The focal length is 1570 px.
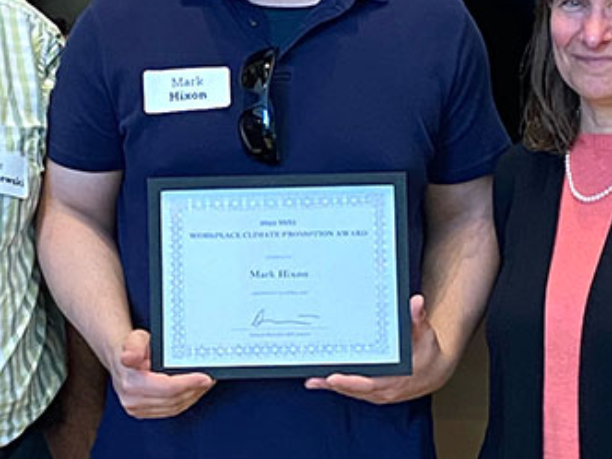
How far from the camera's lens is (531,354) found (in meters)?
1.67

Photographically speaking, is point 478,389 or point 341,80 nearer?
point 341,80

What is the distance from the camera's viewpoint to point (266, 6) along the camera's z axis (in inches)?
69.3

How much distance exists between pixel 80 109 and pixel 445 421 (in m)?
0.97

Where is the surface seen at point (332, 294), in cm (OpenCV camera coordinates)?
(3, 7, 171)

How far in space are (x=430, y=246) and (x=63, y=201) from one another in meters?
0.44

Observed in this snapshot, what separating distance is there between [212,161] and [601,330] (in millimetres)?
458

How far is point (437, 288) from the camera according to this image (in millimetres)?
1858

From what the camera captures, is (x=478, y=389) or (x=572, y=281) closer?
(x=572, y=281)

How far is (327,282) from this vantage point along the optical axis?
5.62ft

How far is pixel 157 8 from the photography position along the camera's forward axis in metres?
1.77

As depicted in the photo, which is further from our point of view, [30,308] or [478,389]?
[478,389]

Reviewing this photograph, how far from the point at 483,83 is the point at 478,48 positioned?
0.04m

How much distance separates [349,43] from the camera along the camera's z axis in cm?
175

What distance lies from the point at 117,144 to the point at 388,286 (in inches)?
14.1

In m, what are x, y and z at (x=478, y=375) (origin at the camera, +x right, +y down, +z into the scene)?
(0.27, 0.23, 2.50)

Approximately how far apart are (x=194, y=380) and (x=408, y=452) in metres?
0.26

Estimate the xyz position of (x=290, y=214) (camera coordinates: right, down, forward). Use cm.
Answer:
(-2, -2, 170)

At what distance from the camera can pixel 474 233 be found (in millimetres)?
1852

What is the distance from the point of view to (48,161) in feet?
6.14

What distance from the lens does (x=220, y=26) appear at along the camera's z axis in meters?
1.75
